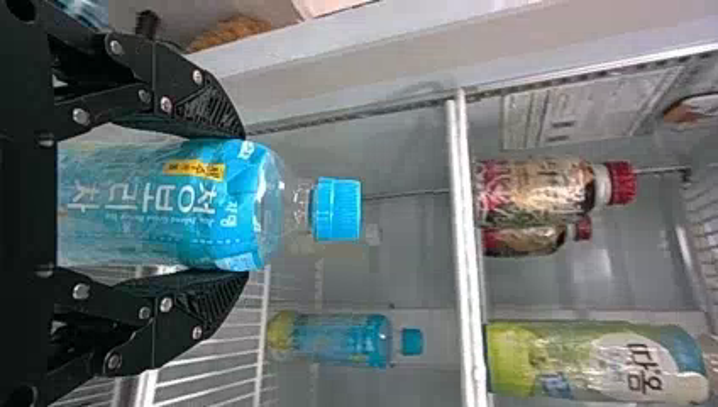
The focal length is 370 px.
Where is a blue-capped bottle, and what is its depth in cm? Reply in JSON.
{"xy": [193, 202], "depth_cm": 15.3}
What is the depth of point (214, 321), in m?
0.154
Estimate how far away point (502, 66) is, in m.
0.308
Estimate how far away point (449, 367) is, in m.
0.562
